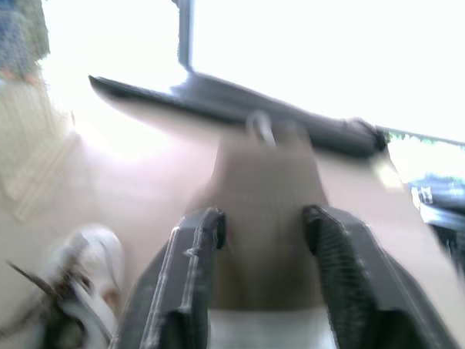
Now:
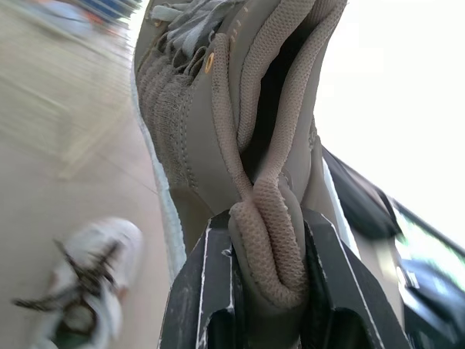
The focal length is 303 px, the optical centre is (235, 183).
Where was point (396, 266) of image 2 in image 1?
[399, 176]
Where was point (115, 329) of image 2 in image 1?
[108, 329]
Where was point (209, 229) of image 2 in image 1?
on the gripper
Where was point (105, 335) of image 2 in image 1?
[98, 339]
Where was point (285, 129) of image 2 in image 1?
moved
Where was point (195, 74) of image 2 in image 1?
moved
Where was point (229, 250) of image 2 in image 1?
on the gripper
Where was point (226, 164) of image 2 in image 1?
moved
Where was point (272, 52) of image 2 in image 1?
moved
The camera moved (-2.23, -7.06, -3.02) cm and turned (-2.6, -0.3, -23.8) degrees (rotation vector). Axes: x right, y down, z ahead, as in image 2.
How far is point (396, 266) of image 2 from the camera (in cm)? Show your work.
Match in image 1: (399, 176)
Lens distortion: small
Without the rotation = (399, 176) rotated by (2.6, 0.3, 23.8) degrees = (392, 230)
Parallax in y = 230 - 266 = -36 px
Pixels from centre = 230 - 183 = 47 px
Depth = (focal length * move down - pixels from centre * move ahead) / parallax = (303 * (-7.06) - 47 * (-3.02)) / (-36) = (-2139.18 - (-141.94)) / (-36) = -1997.24 / (-36) = 55.5 cm
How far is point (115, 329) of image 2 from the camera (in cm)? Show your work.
Match in image 1: (108, 329)
Lens distortion: small
Without the rotation = (108, 329) rotated by (2.6, 0.3, 23.8) degrees = (67, 251)
Parallax in y = 251 - 329 = -78 px
Pixels from centre = 251 - 183 = 68 px
Depth = (focal length * move down - pixels from centre * move ahead) / parallax = (303 * (-7.06) - 68 * (-3.02)) / (-78) = (-2139.18 - (-205.36)) / (-78) = -1933.82 / (-78) = 24.8 cm
